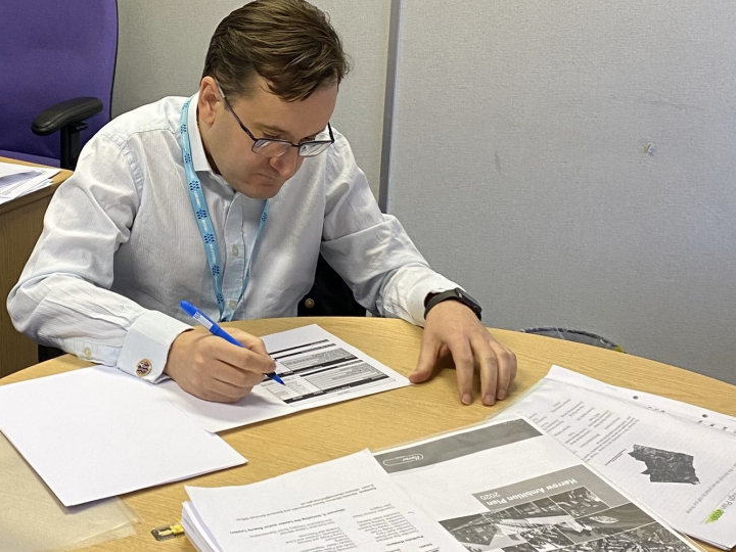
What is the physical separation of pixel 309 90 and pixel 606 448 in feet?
2.11

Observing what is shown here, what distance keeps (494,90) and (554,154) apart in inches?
9.9

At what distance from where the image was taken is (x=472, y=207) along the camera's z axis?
8.93 feet

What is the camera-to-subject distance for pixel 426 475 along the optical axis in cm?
100

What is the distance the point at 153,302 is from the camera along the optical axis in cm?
152

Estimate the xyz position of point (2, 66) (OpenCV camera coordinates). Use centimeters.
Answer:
(-112, -64, 278)

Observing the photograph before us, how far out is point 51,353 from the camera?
1604mm

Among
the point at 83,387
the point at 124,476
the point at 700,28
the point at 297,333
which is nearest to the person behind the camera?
the point at 124,476

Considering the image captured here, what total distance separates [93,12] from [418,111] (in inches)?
39.2

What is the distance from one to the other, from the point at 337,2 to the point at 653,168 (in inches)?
40.7

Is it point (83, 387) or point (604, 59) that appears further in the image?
point (604, 59)

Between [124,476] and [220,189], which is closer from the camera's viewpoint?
[124,476]

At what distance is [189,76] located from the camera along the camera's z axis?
118 inches

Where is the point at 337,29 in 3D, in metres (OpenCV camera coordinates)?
(-0.09, -0.74, 2.73)

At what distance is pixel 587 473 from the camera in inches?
40.1

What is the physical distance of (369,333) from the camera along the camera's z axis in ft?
4.59

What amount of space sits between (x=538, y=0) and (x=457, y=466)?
178 cm

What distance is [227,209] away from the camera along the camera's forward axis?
148cm

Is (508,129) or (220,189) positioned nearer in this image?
(220,189)

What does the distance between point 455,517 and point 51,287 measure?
0.68 m

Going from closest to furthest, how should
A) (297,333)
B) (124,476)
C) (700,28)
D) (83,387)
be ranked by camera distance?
(124,476)
(83,387)
(297,333)
(700,28)

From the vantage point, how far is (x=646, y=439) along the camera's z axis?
43.9 inches

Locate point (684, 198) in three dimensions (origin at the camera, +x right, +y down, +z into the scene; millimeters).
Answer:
(859, -209, 2469)
